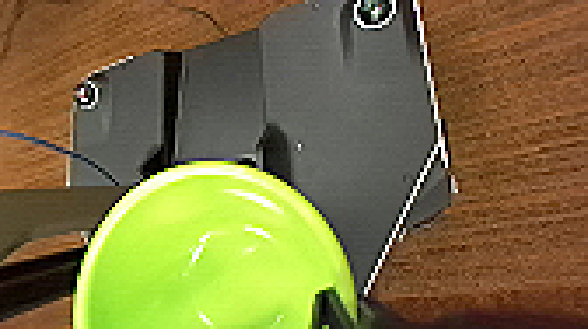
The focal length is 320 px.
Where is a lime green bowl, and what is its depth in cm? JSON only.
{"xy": [215, 253], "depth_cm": 16.6}
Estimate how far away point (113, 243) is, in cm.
14.9
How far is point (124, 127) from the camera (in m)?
0.57
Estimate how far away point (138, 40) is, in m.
0.75
